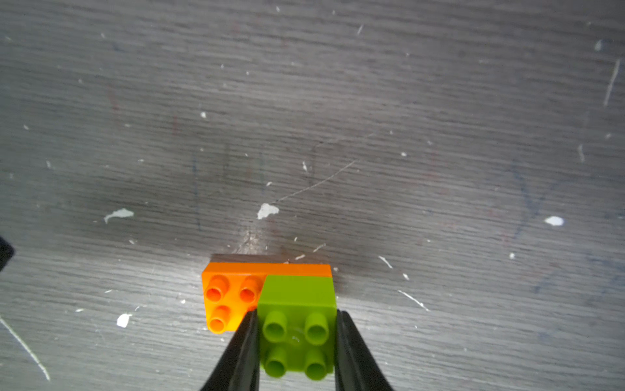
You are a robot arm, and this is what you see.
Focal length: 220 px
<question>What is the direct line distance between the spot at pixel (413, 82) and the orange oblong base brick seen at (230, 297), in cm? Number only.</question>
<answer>11.9</answer>
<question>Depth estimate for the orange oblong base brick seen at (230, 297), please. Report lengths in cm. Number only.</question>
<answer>10.4</answer>
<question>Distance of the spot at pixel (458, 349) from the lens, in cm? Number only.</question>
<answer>12.0</answer>
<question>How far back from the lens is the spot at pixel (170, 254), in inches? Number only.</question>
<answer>4.5</answer>
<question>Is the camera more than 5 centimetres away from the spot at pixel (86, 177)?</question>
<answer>yep</answer>
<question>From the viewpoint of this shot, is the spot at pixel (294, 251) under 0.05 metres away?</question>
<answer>nope</answer>
